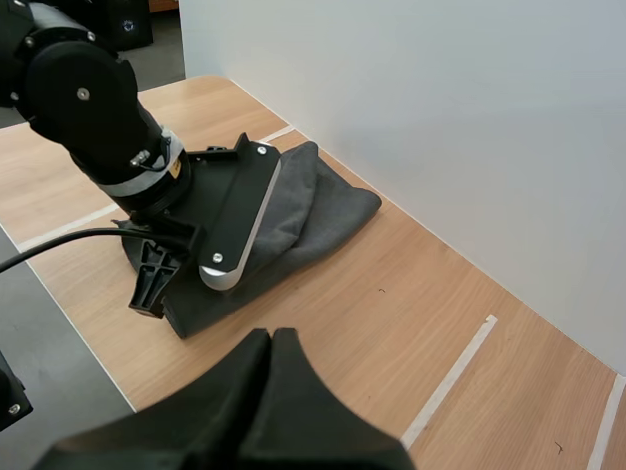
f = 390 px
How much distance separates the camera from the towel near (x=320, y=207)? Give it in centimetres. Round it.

58

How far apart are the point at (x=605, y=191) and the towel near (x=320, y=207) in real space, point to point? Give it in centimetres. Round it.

35

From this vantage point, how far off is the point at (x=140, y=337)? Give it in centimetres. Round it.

40

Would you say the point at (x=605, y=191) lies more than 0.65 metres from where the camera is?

no

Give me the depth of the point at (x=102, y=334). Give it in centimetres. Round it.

40

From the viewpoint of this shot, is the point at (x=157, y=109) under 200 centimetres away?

yes

